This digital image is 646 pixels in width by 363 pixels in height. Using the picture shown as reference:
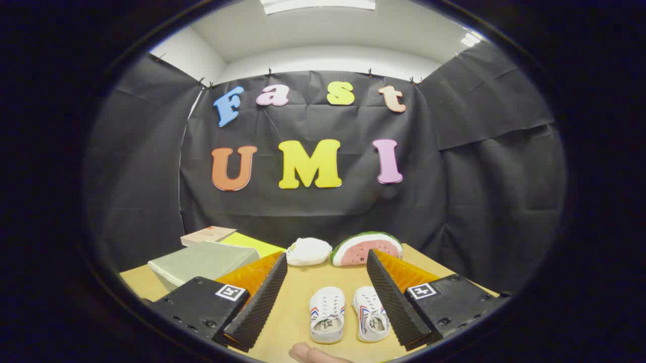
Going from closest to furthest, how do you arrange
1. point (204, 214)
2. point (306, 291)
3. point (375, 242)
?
point (306, 291) → point (375, 242) → point (204, 214)

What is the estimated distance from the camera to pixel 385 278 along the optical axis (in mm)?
91

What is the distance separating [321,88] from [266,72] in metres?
0.509

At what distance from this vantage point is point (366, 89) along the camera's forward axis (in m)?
0.956

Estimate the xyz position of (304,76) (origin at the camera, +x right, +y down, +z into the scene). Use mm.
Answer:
(-173, -913, 910)

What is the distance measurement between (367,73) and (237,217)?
1.494m

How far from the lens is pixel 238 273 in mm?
92

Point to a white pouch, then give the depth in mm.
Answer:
(308, 251), 554 mm

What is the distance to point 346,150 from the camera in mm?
918

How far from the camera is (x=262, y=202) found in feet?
2.780

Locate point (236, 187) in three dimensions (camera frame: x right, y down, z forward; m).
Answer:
(-0.524, 0.013, 0.836)

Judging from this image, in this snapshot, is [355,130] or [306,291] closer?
[306,291]

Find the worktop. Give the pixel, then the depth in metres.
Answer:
(298,287), 0.389 metres

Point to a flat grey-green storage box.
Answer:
(202, 262)

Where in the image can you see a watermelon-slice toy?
[365,248]

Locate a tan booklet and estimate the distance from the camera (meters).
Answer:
(207,235), 0.495 meters

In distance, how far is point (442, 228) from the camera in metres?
0.901

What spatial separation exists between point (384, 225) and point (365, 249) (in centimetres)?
41.1

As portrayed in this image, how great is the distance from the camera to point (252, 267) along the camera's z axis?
0.347 feet

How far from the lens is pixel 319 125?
90.6 centimetres

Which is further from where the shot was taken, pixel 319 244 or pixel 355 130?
pixel 355 130

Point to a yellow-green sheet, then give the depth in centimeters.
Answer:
(252, 243), 57.6 centimeters

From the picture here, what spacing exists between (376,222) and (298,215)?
45.6cm
